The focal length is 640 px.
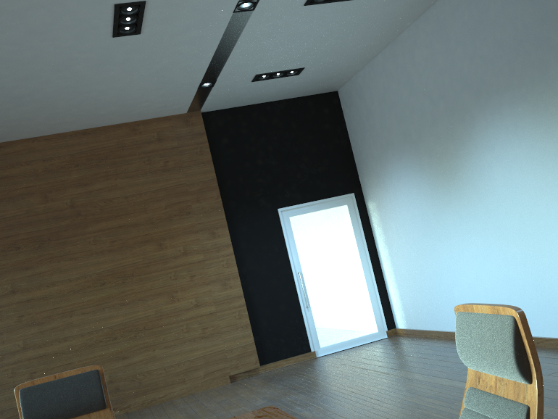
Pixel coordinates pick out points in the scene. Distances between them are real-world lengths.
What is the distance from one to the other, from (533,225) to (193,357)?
4575mm

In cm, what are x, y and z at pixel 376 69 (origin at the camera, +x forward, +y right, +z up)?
(843, 127, 182)

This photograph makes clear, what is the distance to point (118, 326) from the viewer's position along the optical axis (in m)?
8.19

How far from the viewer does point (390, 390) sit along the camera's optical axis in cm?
598

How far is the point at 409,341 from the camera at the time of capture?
8.49 m

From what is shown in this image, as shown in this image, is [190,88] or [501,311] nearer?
[501,311]

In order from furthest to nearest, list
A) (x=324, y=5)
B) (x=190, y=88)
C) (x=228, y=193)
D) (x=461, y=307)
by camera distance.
1. (x=228, y=193)
2. (x=190, y=88)
3. (x=324, y=5)
4. (x=461, y=307)

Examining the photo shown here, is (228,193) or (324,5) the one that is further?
(228,193)

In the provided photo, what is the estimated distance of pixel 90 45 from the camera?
19.2 ft

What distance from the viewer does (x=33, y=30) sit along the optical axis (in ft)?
17.3

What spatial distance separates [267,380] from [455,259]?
9.08ft

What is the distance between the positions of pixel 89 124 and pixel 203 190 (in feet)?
5.62

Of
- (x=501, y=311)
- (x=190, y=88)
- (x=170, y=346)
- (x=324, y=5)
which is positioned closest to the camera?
(x=501, y=311)

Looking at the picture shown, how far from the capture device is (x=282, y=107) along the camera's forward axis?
938cm

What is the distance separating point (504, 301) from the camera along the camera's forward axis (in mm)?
6793

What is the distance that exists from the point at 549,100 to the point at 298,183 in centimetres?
422

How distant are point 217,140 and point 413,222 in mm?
2933

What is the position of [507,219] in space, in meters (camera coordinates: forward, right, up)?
(6.49, 2.29, -0.10)

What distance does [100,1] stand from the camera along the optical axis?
16.7 ft

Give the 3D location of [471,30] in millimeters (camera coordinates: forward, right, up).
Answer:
(6473, 1908, 1771)

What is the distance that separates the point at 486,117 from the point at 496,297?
1.92 metres

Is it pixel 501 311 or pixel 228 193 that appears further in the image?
pixel 228 193

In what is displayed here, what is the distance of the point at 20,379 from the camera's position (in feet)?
25.5
